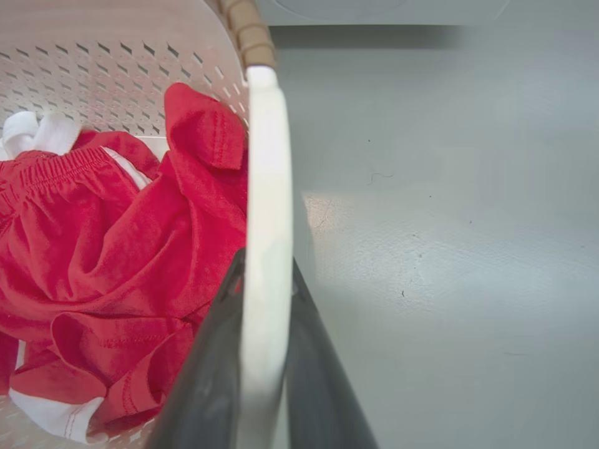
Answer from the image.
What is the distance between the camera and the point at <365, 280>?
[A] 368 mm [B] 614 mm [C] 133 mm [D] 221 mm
D
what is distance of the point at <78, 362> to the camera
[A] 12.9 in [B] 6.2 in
B
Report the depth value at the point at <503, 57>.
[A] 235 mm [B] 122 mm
A
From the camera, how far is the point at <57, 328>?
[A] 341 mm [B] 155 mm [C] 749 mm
B
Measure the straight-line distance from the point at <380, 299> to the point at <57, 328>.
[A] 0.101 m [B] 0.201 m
B
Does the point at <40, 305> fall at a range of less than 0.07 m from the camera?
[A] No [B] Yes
A
